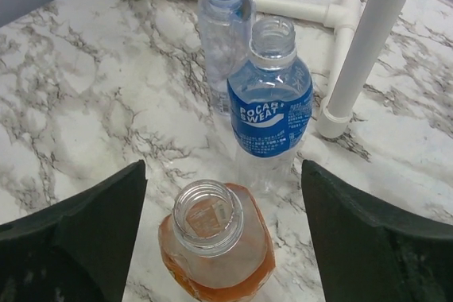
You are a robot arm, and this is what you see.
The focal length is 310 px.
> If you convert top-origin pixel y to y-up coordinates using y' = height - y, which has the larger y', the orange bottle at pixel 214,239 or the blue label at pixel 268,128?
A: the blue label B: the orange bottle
A: the blue label
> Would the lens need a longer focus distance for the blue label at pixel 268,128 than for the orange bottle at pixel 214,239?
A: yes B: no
A: yes
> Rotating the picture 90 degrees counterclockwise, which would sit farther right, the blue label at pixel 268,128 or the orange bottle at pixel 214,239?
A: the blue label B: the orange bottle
B: the orange bottle
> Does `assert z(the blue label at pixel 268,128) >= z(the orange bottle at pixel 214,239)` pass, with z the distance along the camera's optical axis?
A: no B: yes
B: yes
